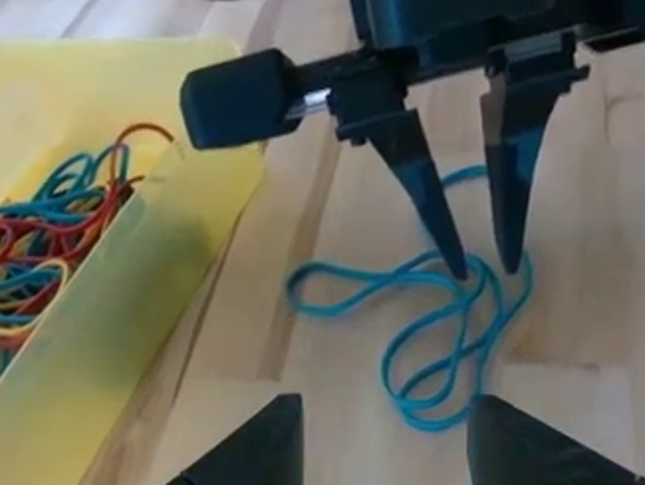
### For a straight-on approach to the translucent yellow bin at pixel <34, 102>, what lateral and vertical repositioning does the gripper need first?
19.1 centimetres to the left and 4.1 centimetres up, roughly.

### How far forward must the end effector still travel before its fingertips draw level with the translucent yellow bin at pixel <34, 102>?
It's 31.3 centimetres.

